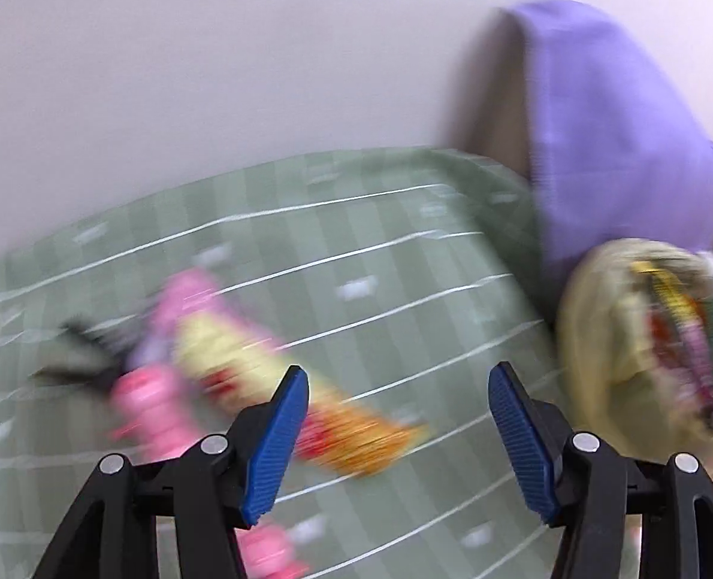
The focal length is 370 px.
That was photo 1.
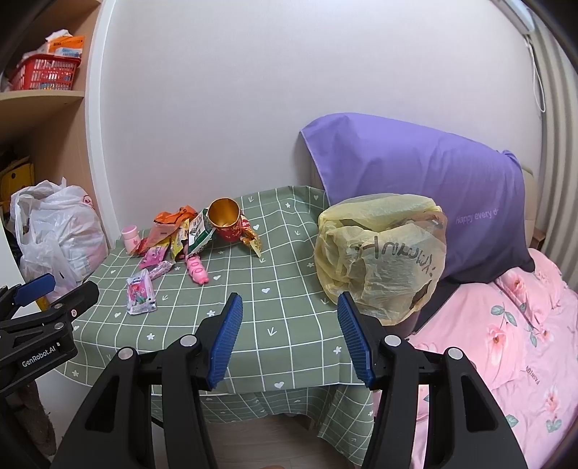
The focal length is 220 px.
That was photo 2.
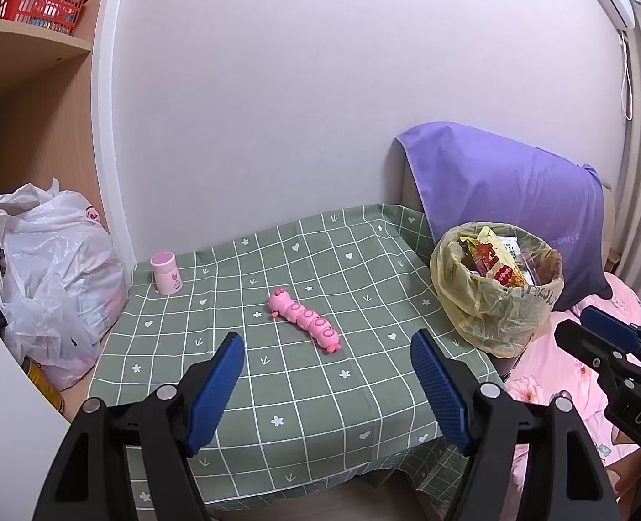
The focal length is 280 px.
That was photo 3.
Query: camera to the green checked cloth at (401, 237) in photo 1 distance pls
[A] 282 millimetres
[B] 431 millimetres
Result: A
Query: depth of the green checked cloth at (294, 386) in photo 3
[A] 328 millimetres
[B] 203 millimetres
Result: A
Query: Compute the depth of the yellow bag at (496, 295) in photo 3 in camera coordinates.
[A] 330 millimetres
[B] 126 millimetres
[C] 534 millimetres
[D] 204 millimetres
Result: A
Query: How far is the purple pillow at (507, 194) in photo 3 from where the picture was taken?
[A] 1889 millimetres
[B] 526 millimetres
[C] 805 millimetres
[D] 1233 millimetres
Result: B
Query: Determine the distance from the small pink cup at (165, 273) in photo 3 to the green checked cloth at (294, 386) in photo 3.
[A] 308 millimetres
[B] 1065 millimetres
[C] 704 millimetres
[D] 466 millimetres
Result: A
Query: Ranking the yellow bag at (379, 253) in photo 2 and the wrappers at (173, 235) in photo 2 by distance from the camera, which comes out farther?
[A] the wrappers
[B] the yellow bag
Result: A
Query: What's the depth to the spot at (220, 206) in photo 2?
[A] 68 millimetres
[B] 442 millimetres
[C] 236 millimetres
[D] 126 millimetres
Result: B
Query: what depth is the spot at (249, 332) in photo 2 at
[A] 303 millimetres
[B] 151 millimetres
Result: A
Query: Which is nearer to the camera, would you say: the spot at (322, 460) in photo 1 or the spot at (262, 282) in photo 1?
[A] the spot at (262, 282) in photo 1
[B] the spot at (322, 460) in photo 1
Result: B
